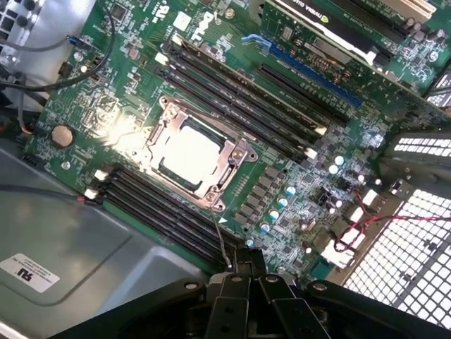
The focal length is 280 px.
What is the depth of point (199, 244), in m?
0.262
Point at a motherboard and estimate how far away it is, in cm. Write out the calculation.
Location: (238, 116)
Edges: (30, 139), (389, 139)
Span in pixels = 389 - 30 = 359 px
True span ≈ 33.2 cm
Depth = focal length * true span / span in pixels = 280 * 33.2 / 359 = 25.9 cm
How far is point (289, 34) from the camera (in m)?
0.189
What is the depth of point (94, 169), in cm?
26.4
